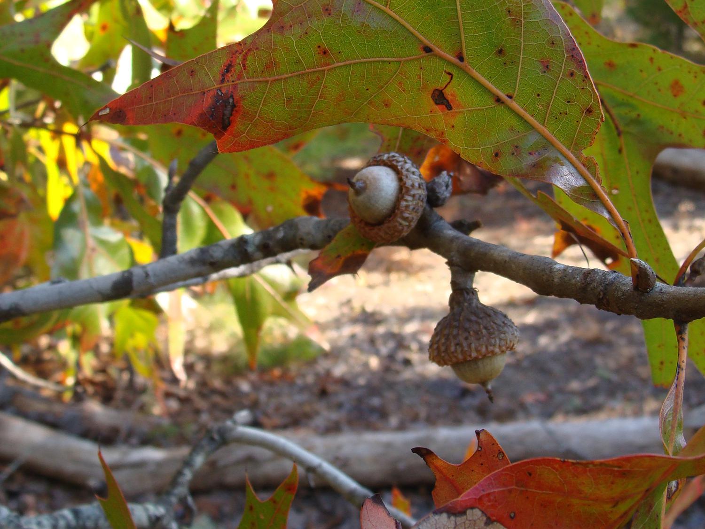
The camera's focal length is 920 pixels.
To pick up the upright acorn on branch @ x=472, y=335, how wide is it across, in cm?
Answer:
1.3 cm
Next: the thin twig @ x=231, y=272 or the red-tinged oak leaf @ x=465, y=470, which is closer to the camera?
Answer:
the red-tinged oak leaf
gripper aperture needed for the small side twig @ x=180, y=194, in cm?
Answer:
0.4 cm
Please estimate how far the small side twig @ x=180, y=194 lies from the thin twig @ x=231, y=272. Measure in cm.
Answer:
2.3 cm
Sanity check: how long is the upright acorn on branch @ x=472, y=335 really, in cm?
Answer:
2.0 cm
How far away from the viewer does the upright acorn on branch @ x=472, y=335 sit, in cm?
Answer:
13.7 cm
